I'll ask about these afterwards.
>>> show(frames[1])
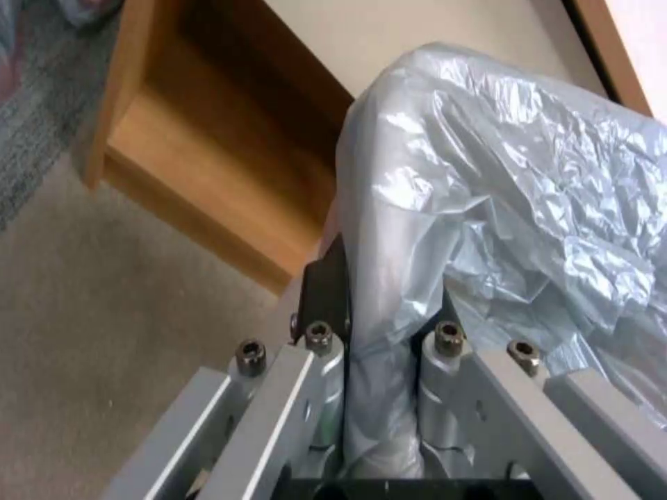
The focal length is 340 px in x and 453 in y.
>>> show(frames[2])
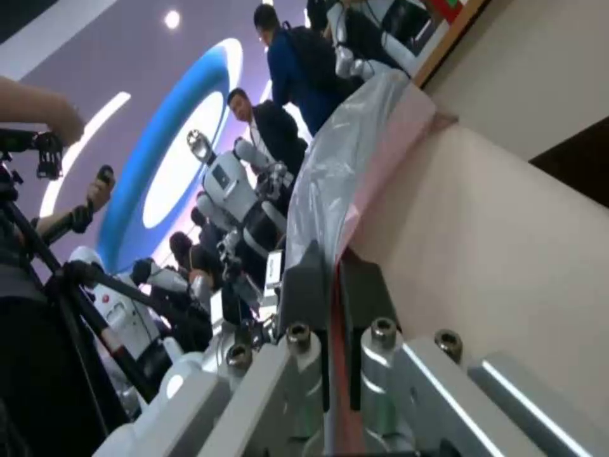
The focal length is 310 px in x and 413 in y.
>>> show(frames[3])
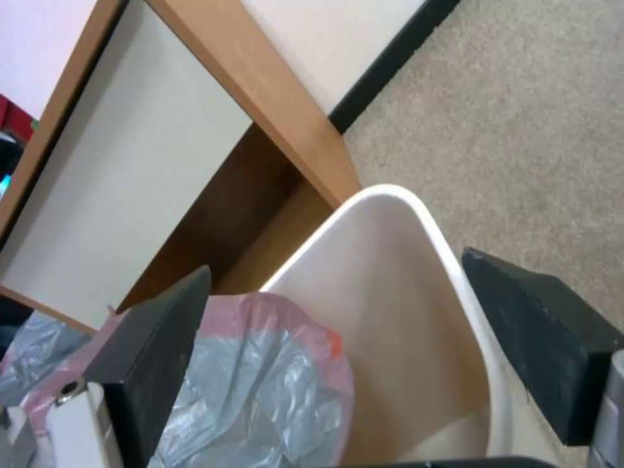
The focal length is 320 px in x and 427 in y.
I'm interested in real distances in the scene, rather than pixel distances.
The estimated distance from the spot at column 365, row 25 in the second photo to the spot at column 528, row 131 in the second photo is 186 centimeters.
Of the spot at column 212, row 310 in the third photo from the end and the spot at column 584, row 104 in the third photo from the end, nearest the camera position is the spot at column 584, row 104 in the third photo from the end.
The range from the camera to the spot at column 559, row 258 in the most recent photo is 37 centimeters.
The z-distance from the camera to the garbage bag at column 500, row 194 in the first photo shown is 12 centimeters.
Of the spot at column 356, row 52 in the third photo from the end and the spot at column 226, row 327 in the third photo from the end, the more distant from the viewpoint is the spot at column 226, row 327 in the third photo from the end.
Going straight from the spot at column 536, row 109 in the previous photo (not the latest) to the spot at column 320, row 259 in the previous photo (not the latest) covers 38 centimeters.
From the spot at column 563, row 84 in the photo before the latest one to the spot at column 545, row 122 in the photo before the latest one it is 4 centimeters.
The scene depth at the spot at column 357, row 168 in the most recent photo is 70 centimeters.
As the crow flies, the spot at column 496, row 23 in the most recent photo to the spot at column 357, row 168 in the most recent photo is 33 centimeters.
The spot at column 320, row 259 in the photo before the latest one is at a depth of 12 centimeters.
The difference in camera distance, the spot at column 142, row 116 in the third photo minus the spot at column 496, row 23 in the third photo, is -23 centimeters.
